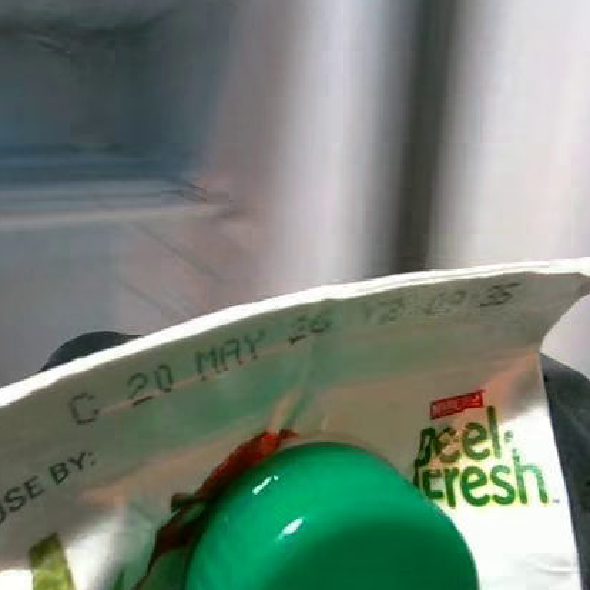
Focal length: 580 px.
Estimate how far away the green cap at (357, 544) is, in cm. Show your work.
True size ≈ 2.9 cm
Edges: (195, 544), (466, 544)
Size in pixels = 466 - 195 = 271 px
Depth = focal length * true size / size in pixels = 580 * 2.9 / 271 = 6.2 cm
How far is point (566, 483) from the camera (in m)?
0.067
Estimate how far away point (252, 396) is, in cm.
6.1
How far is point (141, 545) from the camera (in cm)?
6.0
